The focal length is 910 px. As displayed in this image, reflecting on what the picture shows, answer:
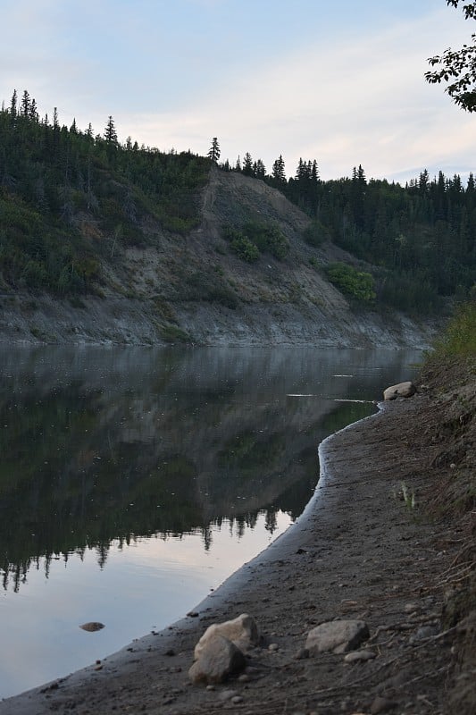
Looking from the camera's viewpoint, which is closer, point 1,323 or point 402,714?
point 402,714

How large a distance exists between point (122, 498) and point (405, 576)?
701 centimetres

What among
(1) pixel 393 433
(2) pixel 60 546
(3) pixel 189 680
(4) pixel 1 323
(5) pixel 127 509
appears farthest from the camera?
(4) pixel 1 323

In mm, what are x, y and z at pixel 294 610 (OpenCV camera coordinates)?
(518, 2331, 8383)

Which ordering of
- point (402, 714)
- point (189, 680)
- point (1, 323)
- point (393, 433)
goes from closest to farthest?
point (402, 714), point (189, 680), point (393, 433), point (1, 323)

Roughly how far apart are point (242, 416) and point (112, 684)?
21.0 metres

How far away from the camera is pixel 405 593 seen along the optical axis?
798 cm

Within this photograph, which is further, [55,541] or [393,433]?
[393,433]

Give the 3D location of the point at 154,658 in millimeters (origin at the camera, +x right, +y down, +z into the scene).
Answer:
(-695, 2487, 7535)

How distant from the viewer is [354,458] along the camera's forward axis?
18500 mm

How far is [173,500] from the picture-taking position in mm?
14852

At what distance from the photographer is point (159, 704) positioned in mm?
6277

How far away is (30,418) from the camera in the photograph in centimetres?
2444

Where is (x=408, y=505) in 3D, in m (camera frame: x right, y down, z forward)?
(2.32, 2.01, 12.36)

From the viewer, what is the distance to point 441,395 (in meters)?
21.8

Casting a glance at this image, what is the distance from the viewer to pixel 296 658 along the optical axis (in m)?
6.74

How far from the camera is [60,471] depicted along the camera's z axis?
16969 mm

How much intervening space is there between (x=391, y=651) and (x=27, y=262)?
7415 centimetres

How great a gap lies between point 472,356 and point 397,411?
4035 mm

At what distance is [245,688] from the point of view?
632 cm

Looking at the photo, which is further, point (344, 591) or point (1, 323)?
point (1, 323)

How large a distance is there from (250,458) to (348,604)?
12060 mm

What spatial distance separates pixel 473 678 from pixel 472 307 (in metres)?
31.5
